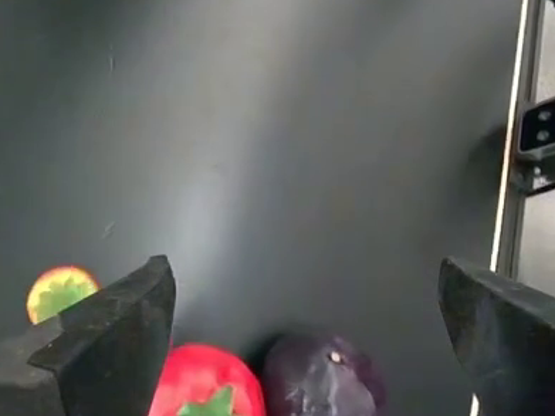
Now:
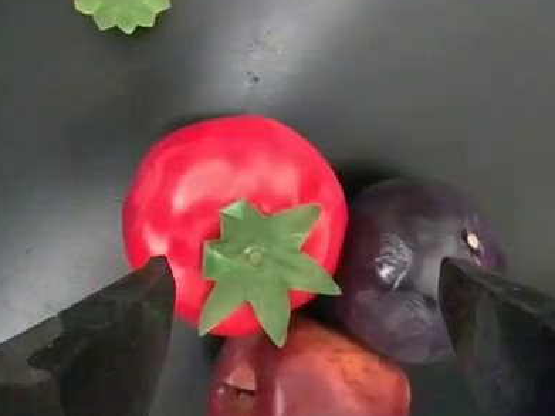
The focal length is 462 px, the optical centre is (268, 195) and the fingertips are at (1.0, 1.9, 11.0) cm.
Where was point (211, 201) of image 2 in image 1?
[169, 411]
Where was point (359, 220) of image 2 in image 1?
[268, 377]
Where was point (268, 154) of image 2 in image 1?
[191, 368]
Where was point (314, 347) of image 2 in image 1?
out of view
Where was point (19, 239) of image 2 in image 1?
out of view
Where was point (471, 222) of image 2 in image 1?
[334, 344]
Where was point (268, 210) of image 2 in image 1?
[203, 401]
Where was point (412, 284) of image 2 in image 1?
[314, 401]
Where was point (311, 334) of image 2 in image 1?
out of view
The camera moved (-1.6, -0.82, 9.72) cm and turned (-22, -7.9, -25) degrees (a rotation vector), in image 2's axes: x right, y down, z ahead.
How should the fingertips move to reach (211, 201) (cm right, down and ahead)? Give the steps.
Match in image 1: (169, 411)
Lens distortion: small, but the point shifts too little to triangulate reliably
Estimated depth ~ 11.9 cm
Right of the camera = (x - centre x) * depth / focal length = (211 - 268) * 11.9 / 462 = -1.5 cm
Down from the camera = (y - centre y) * depth / focal length = (201 - 195) * 11.9 / 462 = 0.2 cm
Offset = (right, down, depth) - fingertips = (-1.5, 0.2, 11.9) - (1.0, 1.9, 11.0) = (-2.5, -1.7, 0.9) cm
Between the fingers? maybe
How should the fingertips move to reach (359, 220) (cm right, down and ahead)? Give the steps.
Match in image 1: (268, 377)
Lens distortion: small
With the camera's turn undone = (268, 377) rotated by (22, 7.9, 25) degrees = (294, 194)
Parallax in x = 294 - 359 = -65 px
Pixels from centre = 294 - 268 = 26 px
Depth = (focal length * move right - pixels from centre * move ahead) / parallax = (462 * (-1.6) - 26 * 9.72) / (-65) = (-739.2 - 252.72) / (-65) = -991.92 / (-65) = 15.3 cm
Right of the camera = (x - centre x) * depth / focal length = (359 - 268) * 15.3 / 462 = 3.0 cm
Down from the camera = (y - centre y) * depth / focal length = (220 - 195) * 15.3 / 462 = 0.8 cm
Offset = (right, down, depth) - fingertips = (3.0, 0.8, 15.3) - (1.0, 1.9, 11.0) = (2.0, -1.1, 4.3) cm
Between the fingers? no
